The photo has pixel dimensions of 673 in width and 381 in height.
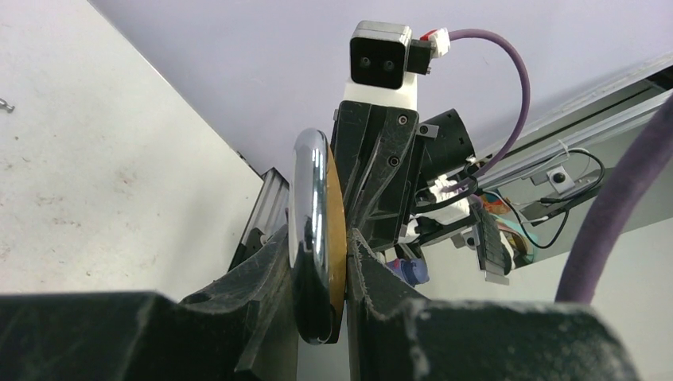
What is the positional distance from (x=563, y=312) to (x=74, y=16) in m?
0.760

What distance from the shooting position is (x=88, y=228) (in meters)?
0.434

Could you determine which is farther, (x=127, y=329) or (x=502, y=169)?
(x=502, y=169)

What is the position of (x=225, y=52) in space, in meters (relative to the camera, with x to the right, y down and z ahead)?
(-0.227, -0.282, 0.701)

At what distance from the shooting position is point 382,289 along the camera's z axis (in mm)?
81

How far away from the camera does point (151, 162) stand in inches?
22.21

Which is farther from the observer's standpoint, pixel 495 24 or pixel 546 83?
pixel 546 83

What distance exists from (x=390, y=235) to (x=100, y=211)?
411 millimetres

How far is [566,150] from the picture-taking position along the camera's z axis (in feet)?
2.410

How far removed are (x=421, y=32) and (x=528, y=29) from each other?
223 millimetres

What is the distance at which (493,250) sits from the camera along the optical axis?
825mm

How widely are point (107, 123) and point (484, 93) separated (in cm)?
75.0

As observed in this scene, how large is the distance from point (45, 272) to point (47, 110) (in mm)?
224

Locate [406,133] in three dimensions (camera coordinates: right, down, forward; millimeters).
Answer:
(49, -40, 241)

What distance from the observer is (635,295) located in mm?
2080

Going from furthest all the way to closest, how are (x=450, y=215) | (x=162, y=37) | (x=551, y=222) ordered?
(x=162, y=37), (x=551, y=222), (x=450, y=215)

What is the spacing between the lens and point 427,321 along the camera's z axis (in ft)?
0.108

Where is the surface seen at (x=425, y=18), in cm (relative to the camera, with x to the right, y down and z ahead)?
(17.4, -33.7, 67.8)

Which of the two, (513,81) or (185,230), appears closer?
(185,230)

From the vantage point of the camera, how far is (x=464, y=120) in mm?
831

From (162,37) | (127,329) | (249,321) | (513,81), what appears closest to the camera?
(127,329)

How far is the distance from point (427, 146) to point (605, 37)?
0.674 meters

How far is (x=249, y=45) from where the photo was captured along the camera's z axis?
0.693m
